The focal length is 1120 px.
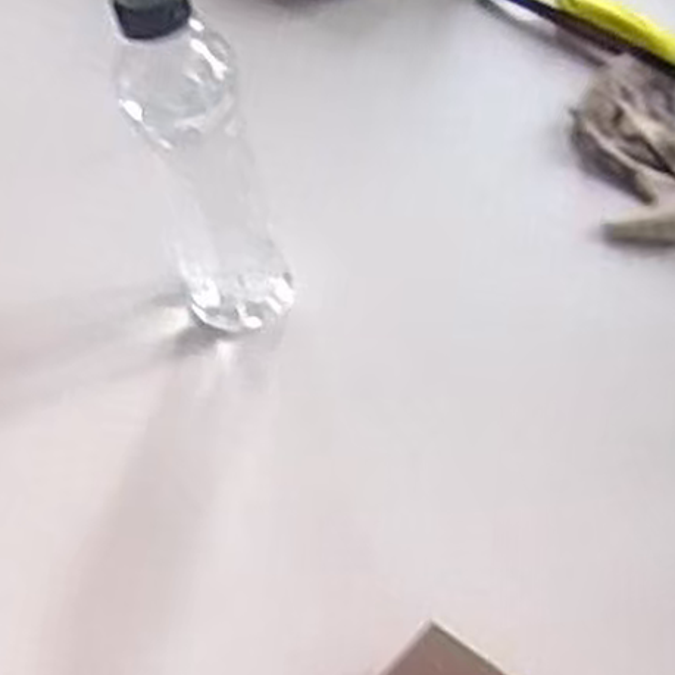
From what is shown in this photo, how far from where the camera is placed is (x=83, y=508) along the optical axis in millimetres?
710

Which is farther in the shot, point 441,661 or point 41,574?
point 41,574

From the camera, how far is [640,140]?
847 millimetres

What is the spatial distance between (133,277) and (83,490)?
0.567 feet

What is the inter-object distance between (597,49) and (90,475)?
561mm

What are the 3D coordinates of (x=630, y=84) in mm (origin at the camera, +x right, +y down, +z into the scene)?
(231, -199, 888)

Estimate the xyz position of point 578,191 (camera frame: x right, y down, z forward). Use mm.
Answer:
(178, -107, 825)

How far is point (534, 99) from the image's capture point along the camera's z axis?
0.93 meters

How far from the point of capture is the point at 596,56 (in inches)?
38.02

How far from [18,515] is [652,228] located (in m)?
0.46

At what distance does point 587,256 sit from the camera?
2.516ft

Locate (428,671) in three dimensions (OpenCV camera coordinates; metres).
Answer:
(0.043, 0.160, 0.523)

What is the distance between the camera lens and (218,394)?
714 millimetres

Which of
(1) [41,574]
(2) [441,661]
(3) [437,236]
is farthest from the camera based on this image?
(3) [437,236]

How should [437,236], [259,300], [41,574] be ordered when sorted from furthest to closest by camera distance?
[437,236] > [259,300] > [41,574]

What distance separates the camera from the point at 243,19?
1.06 meters

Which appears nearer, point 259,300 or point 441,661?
point 441,661

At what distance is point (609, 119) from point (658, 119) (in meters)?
0.04

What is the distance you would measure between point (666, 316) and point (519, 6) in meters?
0.41

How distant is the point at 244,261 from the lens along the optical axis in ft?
2.51

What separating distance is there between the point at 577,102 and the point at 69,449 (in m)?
0.47

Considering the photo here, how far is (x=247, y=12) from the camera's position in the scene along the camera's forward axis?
1.08m
